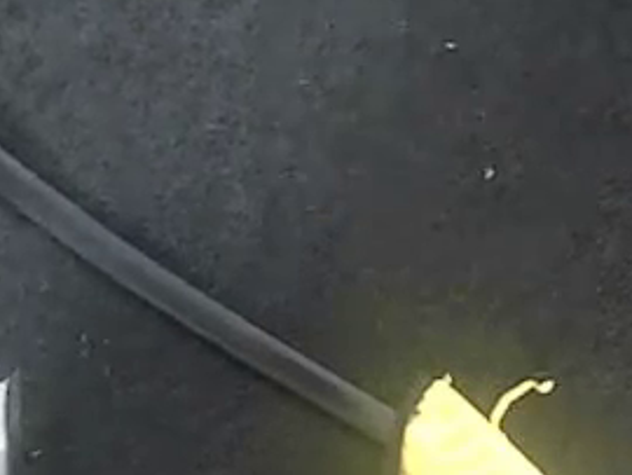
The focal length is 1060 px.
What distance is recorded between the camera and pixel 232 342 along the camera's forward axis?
0.136 m

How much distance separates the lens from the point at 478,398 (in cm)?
14.6

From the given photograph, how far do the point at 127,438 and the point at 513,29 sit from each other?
0.071 m

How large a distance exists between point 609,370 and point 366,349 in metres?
0.033

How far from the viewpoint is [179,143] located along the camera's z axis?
0.429 feet

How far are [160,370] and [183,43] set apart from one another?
4.1 centimetres

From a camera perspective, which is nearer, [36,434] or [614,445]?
[36,434]

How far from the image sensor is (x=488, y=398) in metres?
0.146

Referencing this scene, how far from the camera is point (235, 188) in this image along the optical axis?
13.3 centimetres

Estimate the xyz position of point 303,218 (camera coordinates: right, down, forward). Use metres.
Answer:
(-0.002, -0.002, 0.136)

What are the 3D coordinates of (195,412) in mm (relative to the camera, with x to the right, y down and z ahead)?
(-15, 23, 136)

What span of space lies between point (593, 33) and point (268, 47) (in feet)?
0.137

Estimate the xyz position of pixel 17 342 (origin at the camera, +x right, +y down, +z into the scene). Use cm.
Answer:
(-3.7, 1.3, 12.8)

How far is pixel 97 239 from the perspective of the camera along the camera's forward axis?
129 millimetres

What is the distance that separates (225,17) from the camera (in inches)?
5.14

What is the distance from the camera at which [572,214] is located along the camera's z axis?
0.479 feet

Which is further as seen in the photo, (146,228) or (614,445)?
(614,445)

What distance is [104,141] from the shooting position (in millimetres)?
128
